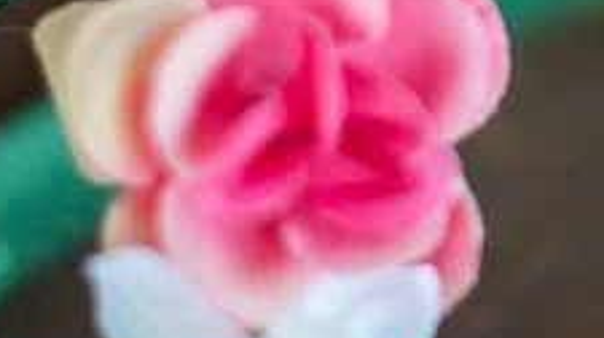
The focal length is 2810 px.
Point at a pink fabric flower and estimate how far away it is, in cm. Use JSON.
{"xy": [283, 92], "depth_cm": 22.1}
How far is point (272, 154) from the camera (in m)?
0.22
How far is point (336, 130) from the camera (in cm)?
22.1
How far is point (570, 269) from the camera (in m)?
0.34
